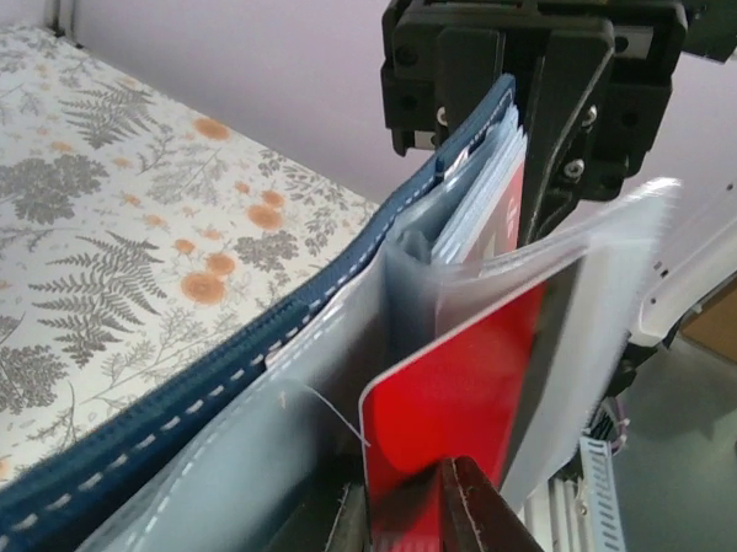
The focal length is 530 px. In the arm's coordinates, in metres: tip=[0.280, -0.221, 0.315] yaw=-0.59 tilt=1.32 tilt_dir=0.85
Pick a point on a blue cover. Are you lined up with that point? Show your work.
Blue cover: pixel (76, 497)
Going straight down, the gripper lands at: (406, 486)
Error right in the image ≈ -0.047 m
Error up in the image ≈ -0.022 m
Image right, in the arm's axes = (cos(yaw), sin(yaw)) = (cos(-0.59), sin(-0.59)) = (0.831, -0.556)
Image up, in the arm's axes = (-sin(yaw), cos(yaw)) = (0.556, 0.831)
Move = error right × image right + error up × image up = -0.047 × (0.831, -0.556) + (-0.022) × (0.556, 0.831) = (-0.051, 0.008) m
Goal = tip + move = (0.280, -0.221) + (-0.051, 0.008) = (0.229, -0.213) m
Length of the move = √((-0.051)² + 0.008²) = 0.052 m
Lined up (within 0.02 m)? 0.052 ≥ 0.02, so no
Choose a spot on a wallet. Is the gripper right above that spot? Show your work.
Wallet: pixel (153, 509)
Going straight down, the gripper lands at: (406, 486)
Error right in the image ≈ -0.039 m
Error up in the image ≈ -0.020 m
Image right, in the arm's axes = (cos(yaw), sin(yaw)) = (cos(-0.59), sin(-0.59)) = (0.831, -0.556)
Image up, in the arm's axes = (-sin(yaw), cos(yaw)) = (0.556, 0.831)
Move = error right × image right + error up × image up = -0.039 × (0.831, -0.556) + (-0.020) × (0.556, 0.831) = (-0.044, 0.005) m
Goal = tip + move = (0.280, -0.221) + (-0.044, 0.005) = (0.236, -0.216) m
Length of the move = √((-0.044)² + 0.005²) = 0.044 m
Lined up (within 0.02 m)? 0.044 ≥ 0.02, so no
